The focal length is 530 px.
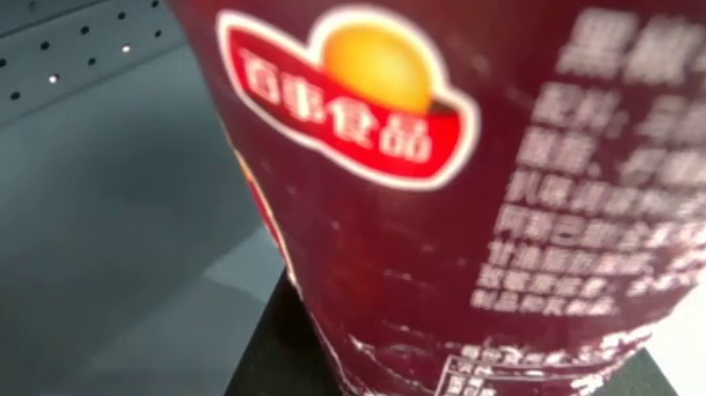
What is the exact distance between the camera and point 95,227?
28.7cm

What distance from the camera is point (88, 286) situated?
10.46 inches

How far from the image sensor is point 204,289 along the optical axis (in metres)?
0.281

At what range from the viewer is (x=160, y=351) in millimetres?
255

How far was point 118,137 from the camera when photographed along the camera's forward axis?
32.8 centimetres

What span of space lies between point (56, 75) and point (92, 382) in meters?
0.184

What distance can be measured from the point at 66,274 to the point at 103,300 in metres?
0.023

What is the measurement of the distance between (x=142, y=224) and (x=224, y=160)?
6.7 centimetres

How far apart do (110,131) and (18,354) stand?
0.142m

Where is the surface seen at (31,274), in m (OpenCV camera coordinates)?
(-0.154, 0.037, 0.262)

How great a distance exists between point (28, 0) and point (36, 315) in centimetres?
15.9

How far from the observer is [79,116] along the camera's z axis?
1.079 ft

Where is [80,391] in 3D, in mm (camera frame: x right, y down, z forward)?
(-118, 85, 235)

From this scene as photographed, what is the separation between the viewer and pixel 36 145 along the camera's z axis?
0.308 meters

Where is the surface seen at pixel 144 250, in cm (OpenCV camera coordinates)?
(-11.0, 2.8, 28.7)

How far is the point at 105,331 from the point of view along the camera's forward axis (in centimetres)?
25.4

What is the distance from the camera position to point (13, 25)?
0.283 m

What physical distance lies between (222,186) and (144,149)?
0.052 m
